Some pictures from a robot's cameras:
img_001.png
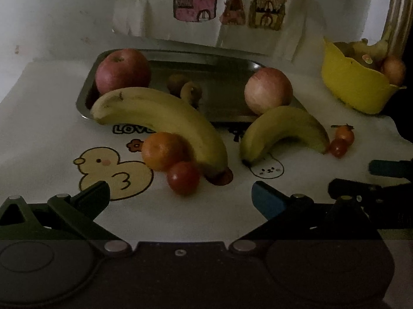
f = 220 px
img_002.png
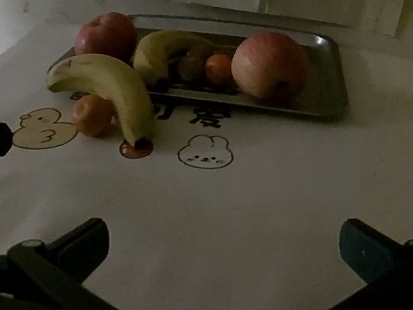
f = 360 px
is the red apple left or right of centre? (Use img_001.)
Left
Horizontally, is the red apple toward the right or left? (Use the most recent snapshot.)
Right
